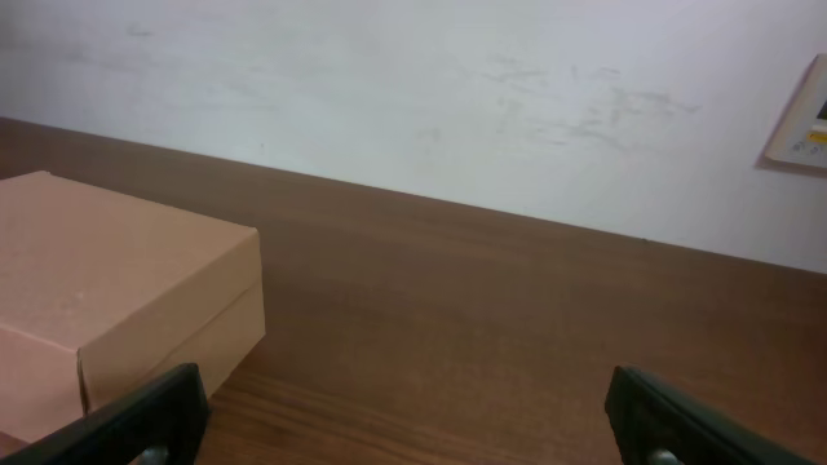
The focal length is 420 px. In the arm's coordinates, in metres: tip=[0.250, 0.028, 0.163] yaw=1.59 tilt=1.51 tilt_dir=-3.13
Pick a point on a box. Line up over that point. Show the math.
Box: pixel (131, 273)
Spot straight below the gripper: below the image
Gap right in the image ~ -0.149 m
Gap up in the image ~ 0.124 m
Image right, in the arm's axes = (cos(yaw), sin(yaw)) = (cos(1.59), sin(1.59)) = (-0.019, 1.000)
Image up, in the arm's axes = (-sin(yaw), cos(yaw)) = (-1.000, -0.019)
Move = gap right * image right + gap up * image up = -0.149 * (-0.019, 1.000) + 0.124 * (-1.000, -0.019) = (-0.121, -0.151) m
New position = tip + move = (0.250, 0.028) + (-0.121, -0.151) = (0.129, -0.123) m
Distance to move = sqrt((-0.121)**2 + (-0.151)**2) = 0.193 m
Lined up to begin with (within 0.02 m)? 0.193 >= 0.02, so no
